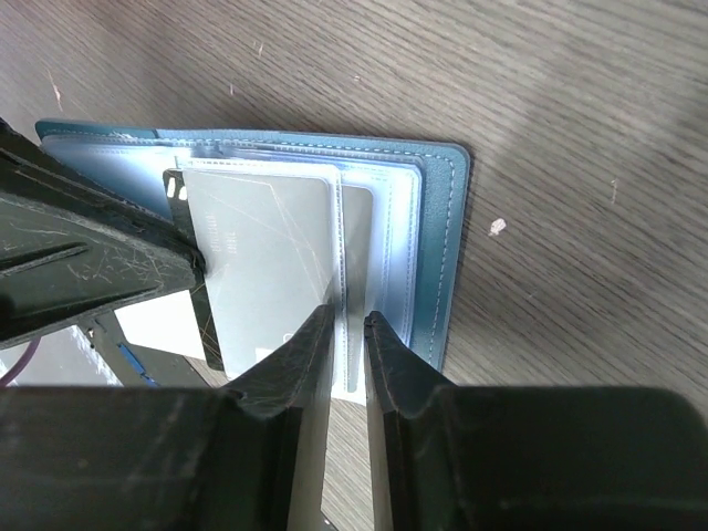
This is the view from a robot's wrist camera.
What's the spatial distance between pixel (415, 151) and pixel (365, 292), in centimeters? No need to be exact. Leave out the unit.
5
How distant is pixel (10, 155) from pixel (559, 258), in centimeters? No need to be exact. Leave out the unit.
17
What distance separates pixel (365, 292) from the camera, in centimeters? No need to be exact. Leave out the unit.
14
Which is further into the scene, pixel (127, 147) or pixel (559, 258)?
pixel (127, 147)
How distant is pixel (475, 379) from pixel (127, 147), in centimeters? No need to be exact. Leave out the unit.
14
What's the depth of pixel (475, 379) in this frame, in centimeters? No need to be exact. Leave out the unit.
14
